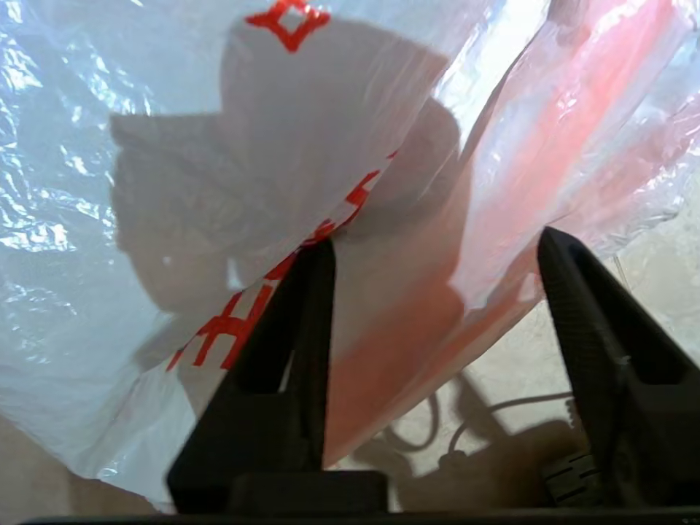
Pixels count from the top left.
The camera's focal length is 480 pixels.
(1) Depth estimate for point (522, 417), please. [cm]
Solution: Somewhere near 43.2 cm.
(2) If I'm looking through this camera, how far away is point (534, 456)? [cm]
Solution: Roughly 44.1 cm.
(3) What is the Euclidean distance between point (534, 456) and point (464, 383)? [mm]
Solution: It's about 106 mm.
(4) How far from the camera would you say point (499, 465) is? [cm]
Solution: The camera is 44.4 cm from point (499, 465).
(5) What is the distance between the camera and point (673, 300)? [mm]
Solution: Roughly 402 mm.
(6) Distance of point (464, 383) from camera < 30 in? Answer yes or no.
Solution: yes
